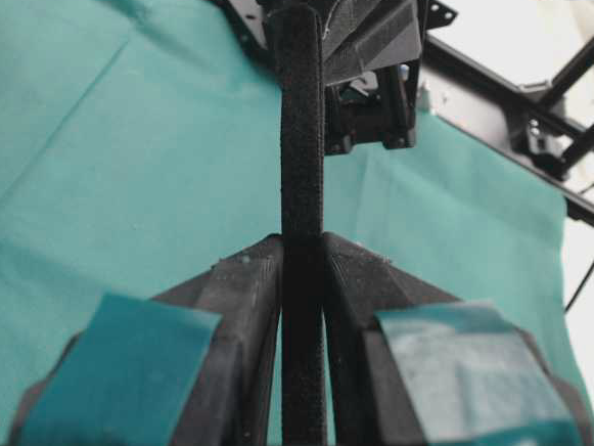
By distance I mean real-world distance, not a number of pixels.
pixel (511, 288)–pixel (507, 277) distance - 1.4 cm.
pixel (297, 313) distance to camera - 15.3 cm.
range to pixel (511, 288) - 63.2 cm.
sensor-to-pixel (572, 285) distance - 69.7 cm.
deeper of pixel (150, 29) and pixel (523, 184) - Pixel (523, 184).
closer: pixel (507, 277) or pixel (59, 337) - Pixel (59, 337).
